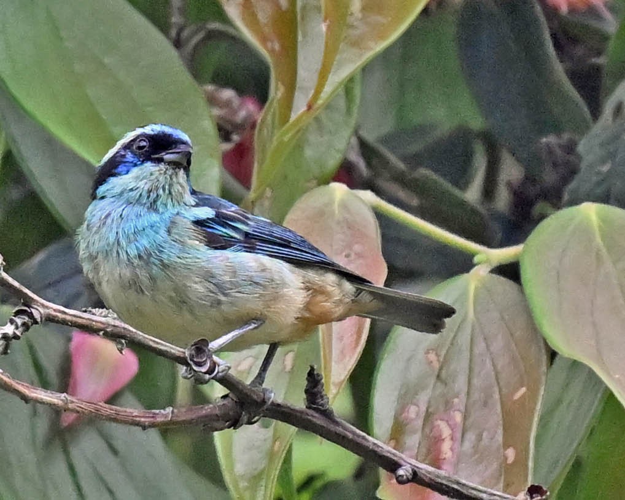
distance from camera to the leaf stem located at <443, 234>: 38.7 centimeters
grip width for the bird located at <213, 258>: 4.1 centimeters
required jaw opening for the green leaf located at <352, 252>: 3.2 centimeters
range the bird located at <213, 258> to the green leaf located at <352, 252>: 5.6 centimeters
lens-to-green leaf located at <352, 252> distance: 37.9 centimeters
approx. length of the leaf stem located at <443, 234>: 5.4 centimeters
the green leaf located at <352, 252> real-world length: 6.6 centimeters
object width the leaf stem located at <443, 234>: 0.4 centimeters
